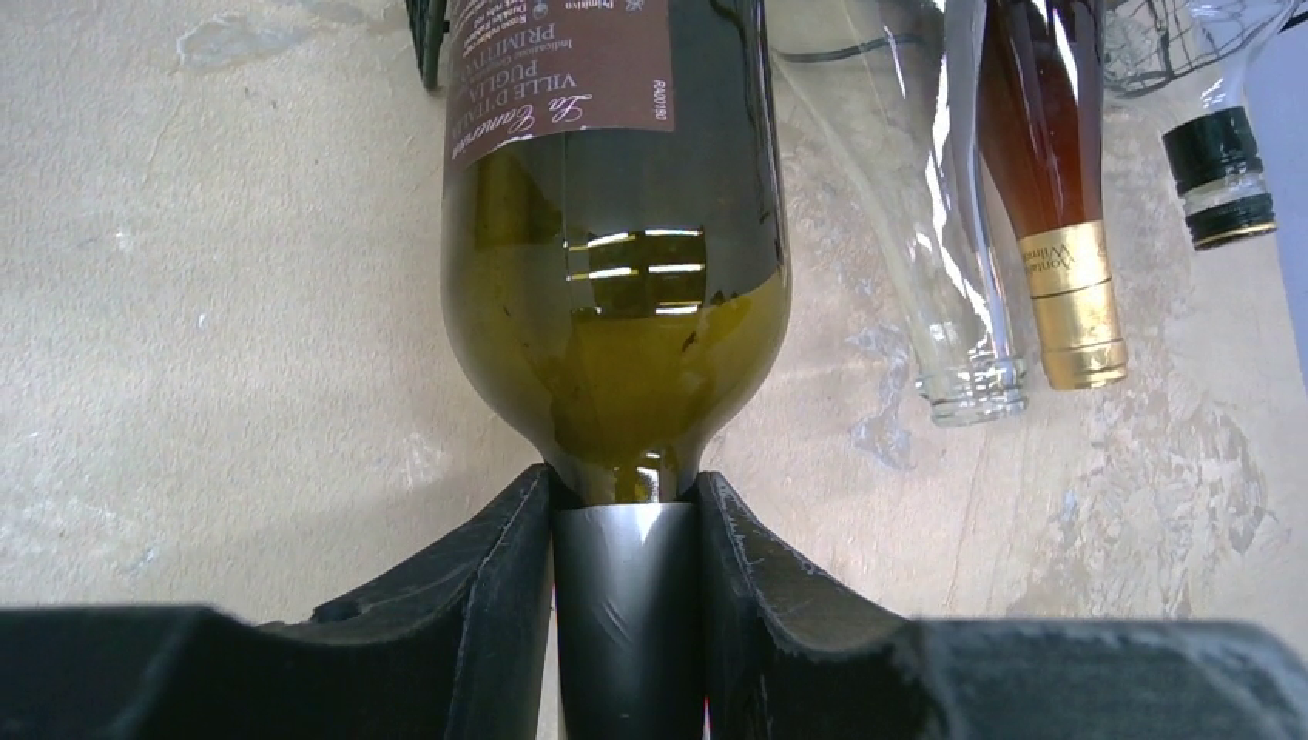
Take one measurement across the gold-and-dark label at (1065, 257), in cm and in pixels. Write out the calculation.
Physical span ≈ 2.4 cm
Edges: (1059, 230), (1074, 290)
Span in the image = √((1074 − 1059)² + (290 − 230)²) = 62 px
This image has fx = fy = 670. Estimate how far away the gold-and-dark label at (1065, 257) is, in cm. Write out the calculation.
Distance = focal length × physical span / span in the image = 670 × 2.4 / 62 = 25.9 cm
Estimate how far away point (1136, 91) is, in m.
0.31
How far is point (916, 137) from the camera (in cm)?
20.5
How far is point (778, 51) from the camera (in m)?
0.26
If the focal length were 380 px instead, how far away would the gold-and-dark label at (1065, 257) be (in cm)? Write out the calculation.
Distance = focal length × physical span / span in the image = 380 × 2.4 / 62 = 14.7 cm
